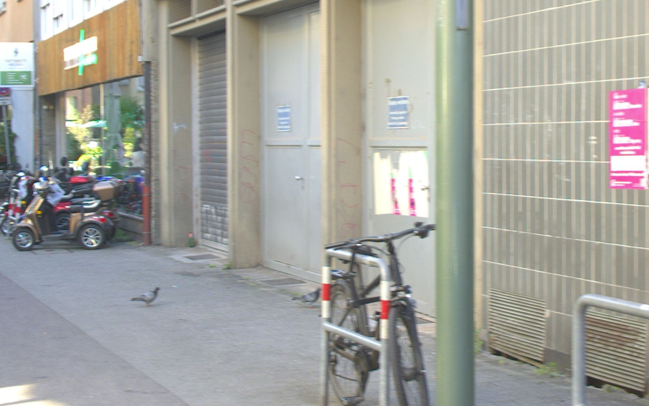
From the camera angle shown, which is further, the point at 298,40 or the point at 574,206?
the point at 298,40

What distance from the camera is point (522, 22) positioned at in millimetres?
9738

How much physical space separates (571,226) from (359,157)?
188 inches

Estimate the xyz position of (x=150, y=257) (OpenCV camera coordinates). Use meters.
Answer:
(-2.42, 0.76, 19.27)

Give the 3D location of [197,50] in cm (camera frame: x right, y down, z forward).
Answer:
(-186, -223, 2034)

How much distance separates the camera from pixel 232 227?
765 inches

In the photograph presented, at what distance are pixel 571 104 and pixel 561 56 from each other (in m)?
0.34

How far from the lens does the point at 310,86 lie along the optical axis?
1577 centimetres

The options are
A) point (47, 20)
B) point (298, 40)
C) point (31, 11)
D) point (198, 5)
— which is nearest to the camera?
point (298, 40)

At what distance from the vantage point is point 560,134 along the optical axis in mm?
9260

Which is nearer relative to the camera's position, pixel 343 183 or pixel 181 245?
pixel 343 183

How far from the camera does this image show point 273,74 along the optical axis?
670 inches

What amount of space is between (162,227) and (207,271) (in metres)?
3.84

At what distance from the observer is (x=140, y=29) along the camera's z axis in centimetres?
2178

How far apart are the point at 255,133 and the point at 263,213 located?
97cm

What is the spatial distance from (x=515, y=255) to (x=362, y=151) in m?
3.97

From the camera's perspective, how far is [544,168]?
9.45 m

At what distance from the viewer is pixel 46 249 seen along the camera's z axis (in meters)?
21.1

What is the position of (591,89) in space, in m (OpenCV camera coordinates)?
(1.71, -0.72, 8.87)

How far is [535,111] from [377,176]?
167 inches

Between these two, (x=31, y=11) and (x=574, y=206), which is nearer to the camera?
(x=574, y=206)

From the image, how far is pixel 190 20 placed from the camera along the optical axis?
66.4 ft

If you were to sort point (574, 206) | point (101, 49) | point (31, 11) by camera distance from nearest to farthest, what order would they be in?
1. point (574, 206)
2. point (101, 49)
3. point (31, 11)
